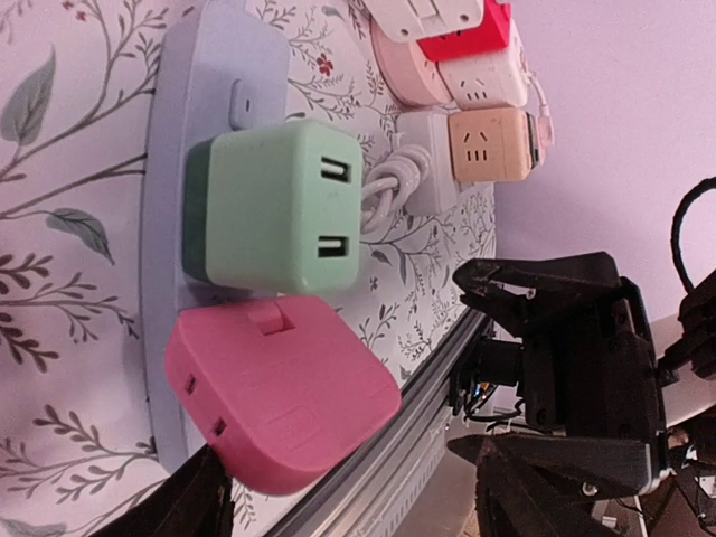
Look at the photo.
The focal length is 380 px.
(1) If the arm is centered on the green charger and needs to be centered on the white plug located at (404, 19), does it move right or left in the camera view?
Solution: Right
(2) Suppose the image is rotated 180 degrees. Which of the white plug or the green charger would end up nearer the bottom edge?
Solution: The white plug
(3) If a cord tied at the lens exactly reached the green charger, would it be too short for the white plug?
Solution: Yes
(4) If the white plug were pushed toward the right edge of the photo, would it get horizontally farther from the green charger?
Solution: Yes
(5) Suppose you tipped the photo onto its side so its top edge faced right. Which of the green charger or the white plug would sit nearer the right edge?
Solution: The white plug
